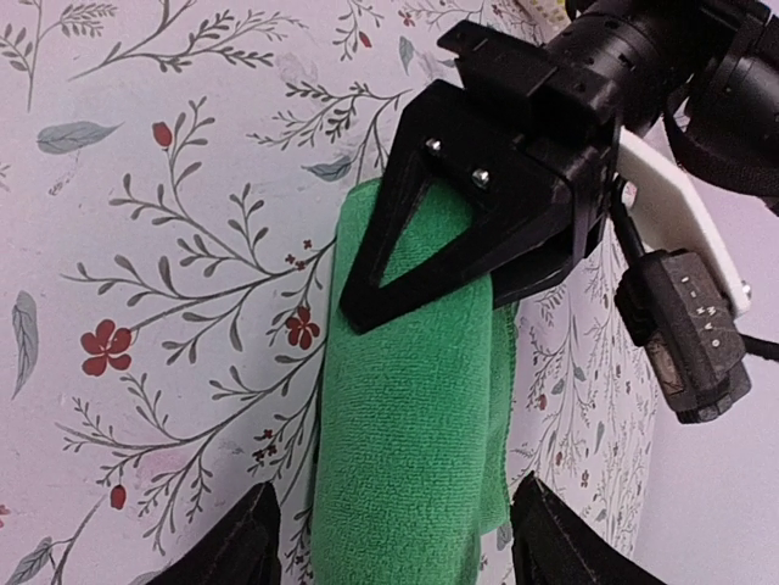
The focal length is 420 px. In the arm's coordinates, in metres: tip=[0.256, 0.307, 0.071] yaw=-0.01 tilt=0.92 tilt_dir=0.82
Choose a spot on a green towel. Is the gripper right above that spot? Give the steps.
Green towel: pixel (409, 492)
Spot straight below the gripper: (279, 458)
Offset right in the picture ≈ 0.015 m
Offset up in the picture ≈ -0.004 m
Picture right, in the arm's axes = (cos(yaw), sin(yaw)) = (cos(-0.01), sin(-0.01)) = (1.000, -0.010)
Picture up, in the arm's axes = (-sin(yaw), cos(yaw)) = (0.010, 1.000)
Move = offset right · picture right + offset up · picture up = 0.015 · (1.000, -0.010) + (-0.004) · (0.010, 1.000) = (0.015, -0.004) m
Goal = tip + move = (0.256, 0.307) + (0.015, -0.004) = (0.271, 0.303) m
Length of the move = √(0.015² + (-0.004)²) = 0.016 m
Lined up (within 0.02 m)? 0.016 < 0.02, so yes
